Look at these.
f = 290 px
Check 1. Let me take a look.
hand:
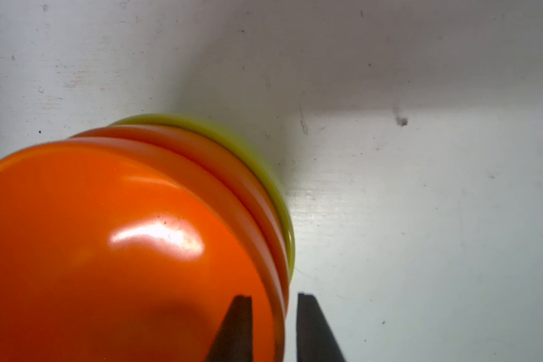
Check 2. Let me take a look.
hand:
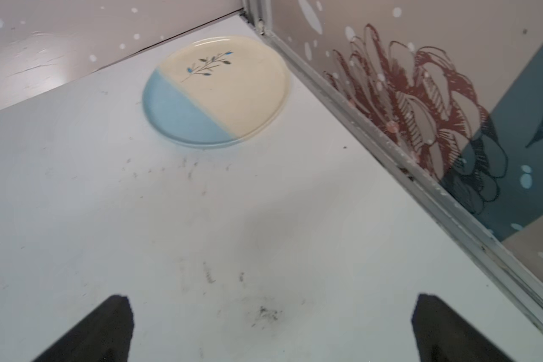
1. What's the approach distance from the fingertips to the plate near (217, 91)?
330 mm.
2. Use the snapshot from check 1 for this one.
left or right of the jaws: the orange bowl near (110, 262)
Left.
